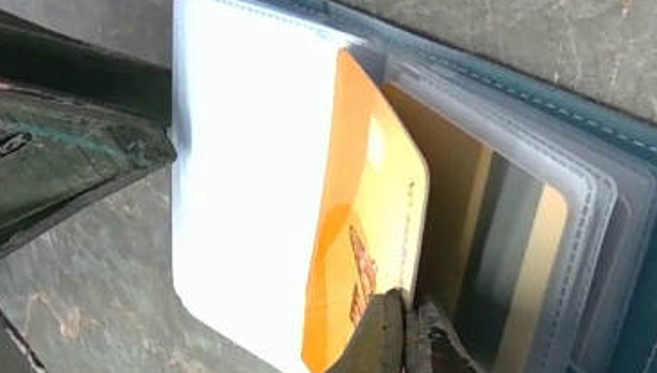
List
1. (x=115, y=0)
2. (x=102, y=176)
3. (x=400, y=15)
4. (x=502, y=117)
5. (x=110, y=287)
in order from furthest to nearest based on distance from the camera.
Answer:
1. (x=110, y=287)
2. (x=115, y=0)
3. (x=102, y=176)
4. (x=400, y=15)
5. (x=502, y=117)

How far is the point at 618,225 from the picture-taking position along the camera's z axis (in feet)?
0.39

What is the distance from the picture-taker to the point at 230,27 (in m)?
0.20

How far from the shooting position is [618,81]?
125 mm

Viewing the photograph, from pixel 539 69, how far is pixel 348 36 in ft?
0.15

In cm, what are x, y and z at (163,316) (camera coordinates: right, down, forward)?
(-6.0, 4.8, 29.2)

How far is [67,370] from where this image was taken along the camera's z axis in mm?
402

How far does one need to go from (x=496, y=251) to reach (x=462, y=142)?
0.02m

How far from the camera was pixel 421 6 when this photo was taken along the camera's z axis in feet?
0.52

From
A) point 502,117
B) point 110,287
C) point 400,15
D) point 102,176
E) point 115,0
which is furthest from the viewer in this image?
point 110,287

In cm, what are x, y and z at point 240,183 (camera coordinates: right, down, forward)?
(-2.2, -0.1, 20.8)

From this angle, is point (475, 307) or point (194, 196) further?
point (194, 196)

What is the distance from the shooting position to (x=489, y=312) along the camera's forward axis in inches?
5.32

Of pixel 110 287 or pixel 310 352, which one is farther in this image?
pixel 110 287

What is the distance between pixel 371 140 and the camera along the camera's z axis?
0.15 metres

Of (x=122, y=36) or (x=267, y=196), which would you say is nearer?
(x=267, y=196)

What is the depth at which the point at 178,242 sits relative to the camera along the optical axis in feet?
0.80

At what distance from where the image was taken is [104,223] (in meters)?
0.32

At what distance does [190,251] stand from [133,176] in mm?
33

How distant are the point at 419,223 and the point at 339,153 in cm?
4.4

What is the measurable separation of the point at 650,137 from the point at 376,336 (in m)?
0.05

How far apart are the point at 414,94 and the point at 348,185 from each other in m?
0.03

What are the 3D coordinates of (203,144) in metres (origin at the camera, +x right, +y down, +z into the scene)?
(-0.033, -0.011, 0.218)
